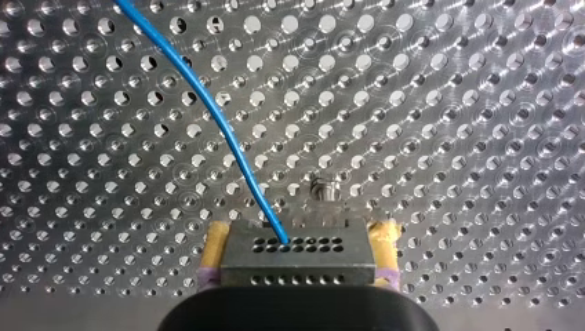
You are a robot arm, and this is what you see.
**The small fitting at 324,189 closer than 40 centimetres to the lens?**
Yes.

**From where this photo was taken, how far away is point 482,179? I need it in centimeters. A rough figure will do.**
28 centimetres.

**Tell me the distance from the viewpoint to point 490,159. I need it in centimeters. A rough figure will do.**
27 centimetres.

